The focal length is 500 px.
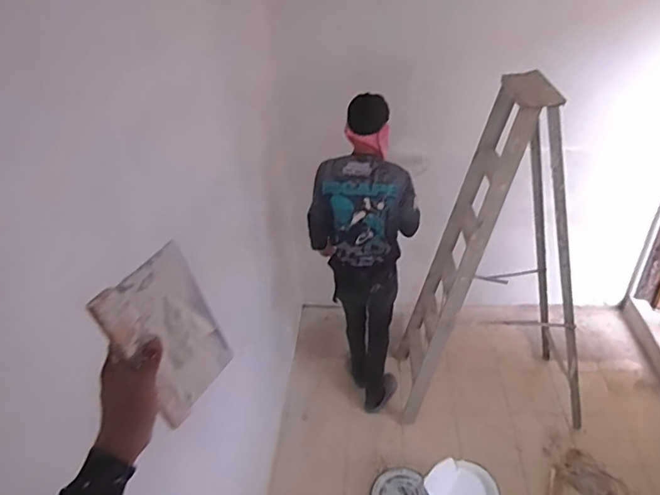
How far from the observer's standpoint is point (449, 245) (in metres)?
2.786

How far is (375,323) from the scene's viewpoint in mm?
2940

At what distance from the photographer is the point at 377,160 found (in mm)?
2377

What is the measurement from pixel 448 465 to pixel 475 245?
108.7 centimetres

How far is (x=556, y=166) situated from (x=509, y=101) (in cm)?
35.7

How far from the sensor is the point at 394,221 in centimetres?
250.5

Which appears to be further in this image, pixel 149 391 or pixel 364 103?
pixel 364 103

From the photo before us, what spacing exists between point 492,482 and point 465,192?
1414 millimetres

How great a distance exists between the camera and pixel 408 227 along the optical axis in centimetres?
262.0

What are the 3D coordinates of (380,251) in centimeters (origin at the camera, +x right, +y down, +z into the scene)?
(26.0, 2.0, 254.1)

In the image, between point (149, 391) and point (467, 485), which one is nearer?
point (149, 391)

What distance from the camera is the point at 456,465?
241.6cm

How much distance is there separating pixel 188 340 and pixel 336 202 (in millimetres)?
1915

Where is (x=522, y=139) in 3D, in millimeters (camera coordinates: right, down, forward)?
(783, -437, 2002)

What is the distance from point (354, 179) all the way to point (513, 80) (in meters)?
0.834

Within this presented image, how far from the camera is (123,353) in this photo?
0.538 m

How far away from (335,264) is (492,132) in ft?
3.397

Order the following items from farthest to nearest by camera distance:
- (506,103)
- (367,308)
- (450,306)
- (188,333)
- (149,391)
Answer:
(367,308)
(450,306)
(506,103)
(188,333)
(149,391)

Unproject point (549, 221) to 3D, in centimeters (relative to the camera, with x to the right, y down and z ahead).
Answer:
(121.7, -14.4, 272.4)

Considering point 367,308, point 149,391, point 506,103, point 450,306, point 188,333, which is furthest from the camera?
point 367,308

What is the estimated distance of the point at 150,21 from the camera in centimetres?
167.6

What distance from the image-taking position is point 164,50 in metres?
1.670
